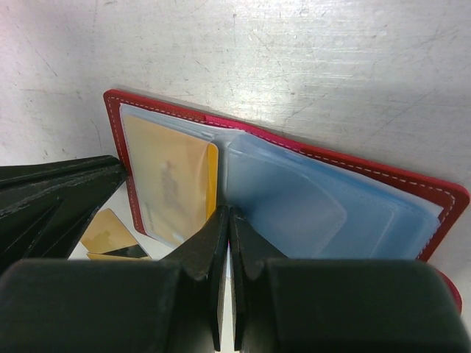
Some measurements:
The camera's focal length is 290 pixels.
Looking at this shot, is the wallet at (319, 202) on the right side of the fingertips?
Yes.

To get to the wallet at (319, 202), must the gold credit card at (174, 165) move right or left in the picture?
right

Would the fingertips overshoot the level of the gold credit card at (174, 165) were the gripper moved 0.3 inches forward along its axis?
No.

